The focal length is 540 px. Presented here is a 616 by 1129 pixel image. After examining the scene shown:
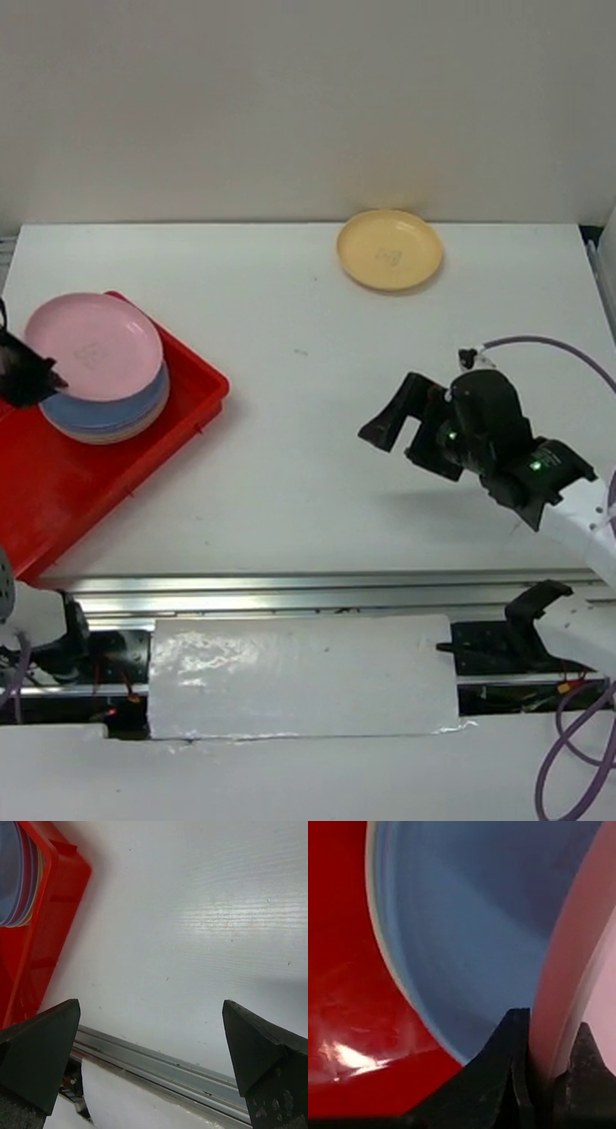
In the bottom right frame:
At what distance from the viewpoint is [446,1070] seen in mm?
307

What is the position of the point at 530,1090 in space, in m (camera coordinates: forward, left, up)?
(0.113, -0.015, -0.024)

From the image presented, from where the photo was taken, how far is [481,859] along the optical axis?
0.22 meters

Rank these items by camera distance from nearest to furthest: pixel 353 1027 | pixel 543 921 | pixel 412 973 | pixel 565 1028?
1. pixel 565 1028
2. pixel 412 973
3. pixel 543 921
4. pixel 353 1027

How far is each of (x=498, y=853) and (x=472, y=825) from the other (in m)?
0.02

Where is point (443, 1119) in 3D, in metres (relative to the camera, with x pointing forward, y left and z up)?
(0.079, 0.002, -0.020)

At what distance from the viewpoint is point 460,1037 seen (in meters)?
0.22

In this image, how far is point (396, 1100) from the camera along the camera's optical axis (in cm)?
30.6

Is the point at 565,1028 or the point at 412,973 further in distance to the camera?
the point at 412,973

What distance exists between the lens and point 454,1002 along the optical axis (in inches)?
8.67

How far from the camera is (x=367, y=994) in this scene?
0.906 feet

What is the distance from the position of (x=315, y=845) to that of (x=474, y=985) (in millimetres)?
90

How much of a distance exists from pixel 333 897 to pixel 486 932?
0.07m

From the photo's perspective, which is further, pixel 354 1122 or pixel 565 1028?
pixel 565 1028

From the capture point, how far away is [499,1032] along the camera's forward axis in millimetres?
127

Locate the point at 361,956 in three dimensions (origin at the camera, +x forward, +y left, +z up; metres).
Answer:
(0.268, 0.046, 0.008)

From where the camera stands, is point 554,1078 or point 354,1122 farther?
point 554,1078

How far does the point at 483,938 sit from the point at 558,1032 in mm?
127

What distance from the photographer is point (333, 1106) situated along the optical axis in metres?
0.30

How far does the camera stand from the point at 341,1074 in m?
0.29

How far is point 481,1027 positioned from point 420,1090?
98 millimetres

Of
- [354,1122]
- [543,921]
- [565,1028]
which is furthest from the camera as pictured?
[543,921]

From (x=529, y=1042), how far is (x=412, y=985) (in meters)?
0.10
